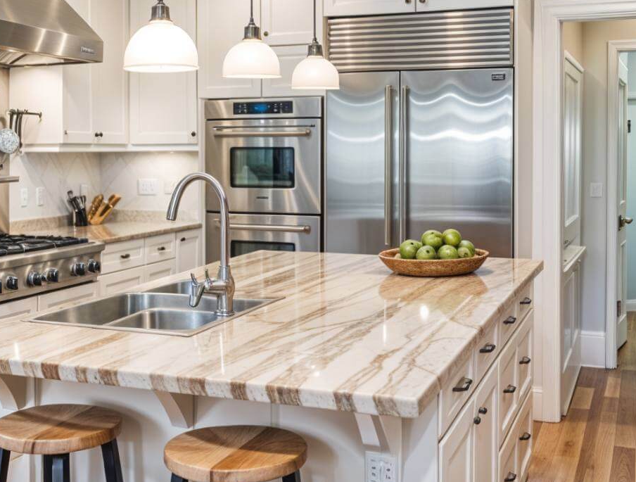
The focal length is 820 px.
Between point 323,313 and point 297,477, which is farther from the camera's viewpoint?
point 323,313

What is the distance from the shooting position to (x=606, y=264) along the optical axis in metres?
5.42

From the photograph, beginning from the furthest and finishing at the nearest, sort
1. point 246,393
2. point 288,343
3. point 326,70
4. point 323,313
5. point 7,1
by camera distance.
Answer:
1. point 7,1
2. point 326,70
3. point 323,313
4. point 288,343
5. point 246,393

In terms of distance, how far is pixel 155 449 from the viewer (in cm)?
232

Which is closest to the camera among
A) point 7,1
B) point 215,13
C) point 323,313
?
point 323,313

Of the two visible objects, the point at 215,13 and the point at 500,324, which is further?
the point at 215,13

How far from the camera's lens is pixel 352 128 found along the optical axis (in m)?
4.41

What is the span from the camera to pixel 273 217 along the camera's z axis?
15.3 feet

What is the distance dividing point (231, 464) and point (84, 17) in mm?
3476

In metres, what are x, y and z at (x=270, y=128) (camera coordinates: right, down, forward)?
(-0.27, -0.64, 4.65)

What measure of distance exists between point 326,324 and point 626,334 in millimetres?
4504

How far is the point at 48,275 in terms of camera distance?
12.8 ft

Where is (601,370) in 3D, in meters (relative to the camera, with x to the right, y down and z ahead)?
(1.83, 0.83, 5.42)

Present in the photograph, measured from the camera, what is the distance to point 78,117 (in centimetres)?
463

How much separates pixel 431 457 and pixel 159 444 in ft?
2.58

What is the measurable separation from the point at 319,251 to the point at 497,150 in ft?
3.63

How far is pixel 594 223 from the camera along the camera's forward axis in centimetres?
546

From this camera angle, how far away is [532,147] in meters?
4.32

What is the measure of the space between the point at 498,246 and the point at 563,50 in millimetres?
1116

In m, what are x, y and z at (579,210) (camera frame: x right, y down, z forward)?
(1.67, -0.20, 5.30)

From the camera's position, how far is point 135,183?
5.39 m

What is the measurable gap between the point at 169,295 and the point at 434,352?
3.39 feet

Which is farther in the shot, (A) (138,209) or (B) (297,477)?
(A) (138,209)
